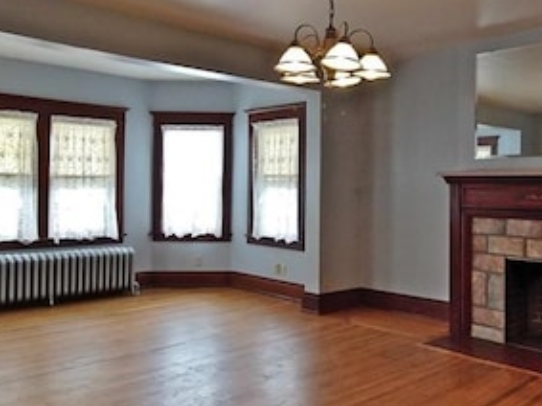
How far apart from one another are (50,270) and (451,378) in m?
4.36

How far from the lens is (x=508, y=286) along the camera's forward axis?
193 inches

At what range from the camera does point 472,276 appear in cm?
511

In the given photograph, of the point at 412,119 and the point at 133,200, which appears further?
the point at 133,200

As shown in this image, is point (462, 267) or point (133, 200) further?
point (133, 200)

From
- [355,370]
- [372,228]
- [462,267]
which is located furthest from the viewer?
[372,228]

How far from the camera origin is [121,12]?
4.49m

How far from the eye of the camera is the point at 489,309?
497cm

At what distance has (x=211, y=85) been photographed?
24.4 feet

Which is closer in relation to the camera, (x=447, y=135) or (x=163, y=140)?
(x=447, y=135)

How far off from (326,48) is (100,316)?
3978 mm

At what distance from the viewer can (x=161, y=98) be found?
738cm

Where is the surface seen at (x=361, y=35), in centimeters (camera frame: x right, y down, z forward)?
(83, -153, 516)

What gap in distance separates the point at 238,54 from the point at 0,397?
3342 millimetres

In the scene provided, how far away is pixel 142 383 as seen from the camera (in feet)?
12.9

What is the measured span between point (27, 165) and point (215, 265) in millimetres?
2545

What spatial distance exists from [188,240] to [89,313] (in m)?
1.77

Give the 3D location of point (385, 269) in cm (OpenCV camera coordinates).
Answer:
(127, 72, 627)

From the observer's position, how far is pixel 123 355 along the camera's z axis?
4563 mm

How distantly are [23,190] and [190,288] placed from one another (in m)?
2.30

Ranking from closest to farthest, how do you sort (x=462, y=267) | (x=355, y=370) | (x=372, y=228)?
(x=355, y=370), (x=462, y=267), (x=372, y=228)

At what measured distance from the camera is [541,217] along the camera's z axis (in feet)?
15.2

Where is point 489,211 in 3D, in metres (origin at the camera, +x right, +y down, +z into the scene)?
(1.92, 0.07, 4.98)
